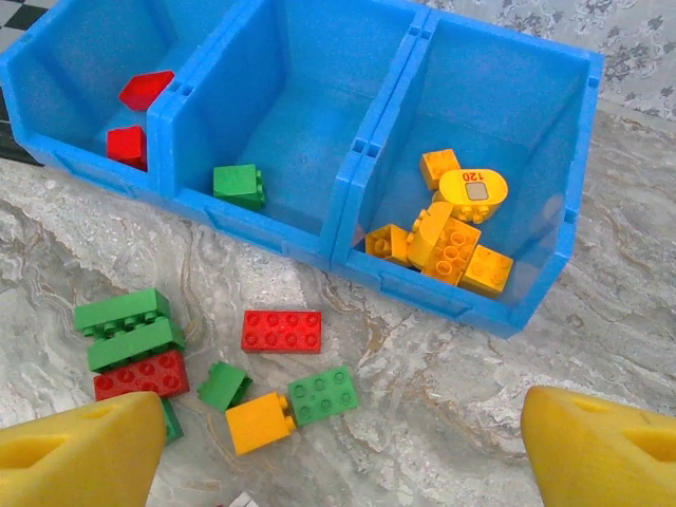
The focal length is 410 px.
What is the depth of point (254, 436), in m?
0.288
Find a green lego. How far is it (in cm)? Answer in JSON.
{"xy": [238, 184], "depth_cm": 37.3}
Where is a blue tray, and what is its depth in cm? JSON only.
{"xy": [324, 94], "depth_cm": 46.2}
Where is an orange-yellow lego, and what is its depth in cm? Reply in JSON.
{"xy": [257, 421], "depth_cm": 29.3}
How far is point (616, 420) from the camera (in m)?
0.073
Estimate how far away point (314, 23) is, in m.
0.409
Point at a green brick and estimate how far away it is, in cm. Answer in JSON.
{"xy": [322, 395], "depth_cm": 31.3}
